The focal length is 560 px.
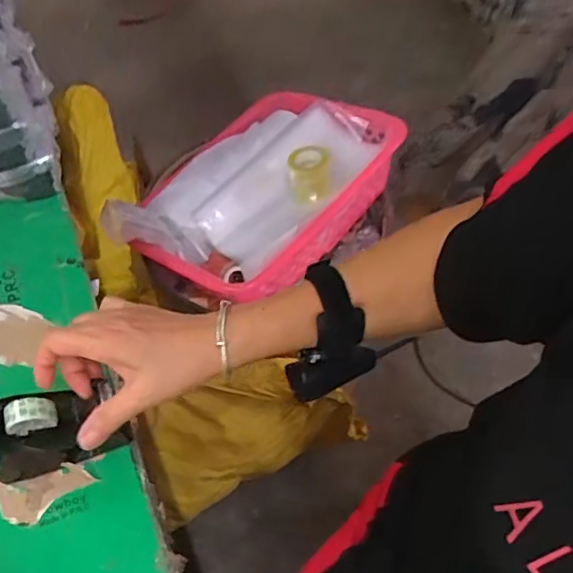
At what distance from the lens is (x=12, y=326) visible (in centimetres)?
52.3

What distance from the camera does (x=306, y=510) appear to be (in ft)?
3.278

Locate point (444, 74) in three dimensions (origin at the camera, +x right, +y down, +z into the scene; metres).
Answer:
(0.383, -0.500, 1.560)

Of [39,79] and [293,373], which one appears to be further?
[39,79]

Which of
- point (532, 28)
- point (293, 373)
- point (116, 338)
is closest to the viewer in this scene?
point (116, 338)

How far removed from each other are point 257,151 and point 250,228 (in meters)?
0.114

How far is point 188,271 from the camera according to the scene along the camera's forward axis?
69.4 centimetres

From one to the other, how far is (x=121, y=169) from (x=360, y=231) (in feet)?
1.533

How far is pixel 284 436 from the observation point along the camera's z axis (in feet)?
2.922

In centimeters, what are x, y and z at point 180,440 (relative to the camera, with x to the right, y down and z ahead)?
(-16.8, 24.5, 84.7)

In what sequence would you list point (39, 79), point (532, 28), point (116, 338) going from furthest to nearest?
point (532, 28)
point (39, 79)
point (116, 338)

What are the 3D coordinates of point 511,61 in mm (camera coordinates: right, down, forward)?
(340, -329, 979)

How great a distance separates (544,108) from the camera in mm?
1041

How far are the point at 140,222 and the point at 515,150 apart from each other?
0.717 m

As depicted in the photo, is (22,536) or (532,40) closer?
(22,536)

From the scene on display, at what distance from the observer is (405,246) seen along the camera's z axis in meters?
0.419

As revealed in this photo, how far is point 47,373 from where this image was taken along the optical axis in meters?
0.409

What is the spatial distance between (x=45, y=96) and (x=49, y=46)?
140.0 cm

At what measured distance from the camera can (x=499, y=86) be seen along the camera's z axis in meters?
1.009

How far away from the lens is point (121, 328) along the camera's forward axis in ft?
1.311

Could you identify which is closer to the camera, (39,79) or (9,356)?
(9,356)

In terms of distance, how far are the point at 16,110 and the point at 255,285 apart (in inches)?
11.71

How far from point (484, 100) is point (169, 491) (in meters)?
0.834
